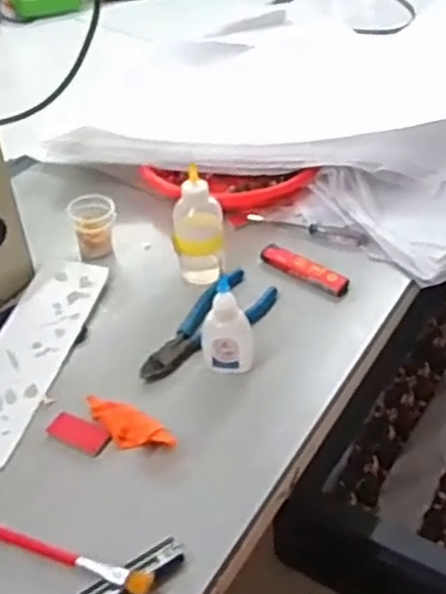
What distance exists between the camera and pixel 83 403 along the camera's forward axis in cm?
51.3

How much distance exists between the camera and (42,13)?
0.999 metres

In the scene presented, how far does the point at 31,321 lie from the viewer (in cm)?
56.8

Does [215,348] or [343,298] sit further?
[343,298]

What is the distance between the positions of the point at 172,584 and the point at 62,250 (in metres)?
0.324

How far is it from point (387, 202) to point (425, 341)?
0.240 metres

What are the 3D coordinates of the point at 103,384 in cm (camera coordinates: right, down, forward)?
(-8.0, 5.9, 52.8)

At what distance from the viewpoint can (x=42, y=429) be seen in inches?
19.73

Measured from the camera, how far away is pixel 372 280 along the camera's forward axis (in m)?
0.593

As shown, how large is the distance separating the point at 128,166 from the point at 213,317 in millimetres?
239

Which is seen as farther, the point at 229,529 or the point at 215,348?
the point at 215,348

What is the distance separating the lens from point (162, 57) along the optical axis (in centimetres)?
88.8

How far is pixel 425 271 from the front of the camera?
59.4cm

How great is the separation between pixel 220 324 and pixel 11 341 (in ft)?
0.519

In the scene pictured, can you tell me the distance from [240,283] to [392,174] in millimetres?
191

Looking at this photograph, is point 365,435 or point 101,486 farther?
point 365,435

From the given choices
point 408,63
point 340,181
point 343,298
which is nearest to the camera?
point 343,298

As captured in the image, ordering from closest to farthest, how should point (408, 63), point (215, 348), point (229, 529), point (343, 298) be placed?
point (229, 529) → point (215, 348) → point (343, 298) → point (408, 63)

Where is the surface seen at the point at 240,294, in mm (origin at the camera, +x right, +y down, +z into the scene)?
(15, -3, 591)

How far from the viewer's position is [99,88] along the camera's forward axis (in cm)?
83.1

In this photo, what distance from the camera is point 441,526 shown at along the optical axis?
2.201 ft

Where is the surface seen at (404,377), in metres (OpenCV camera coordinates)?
(0.199, 0.086, 0.796)

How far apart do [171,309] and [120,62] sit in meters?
0.414
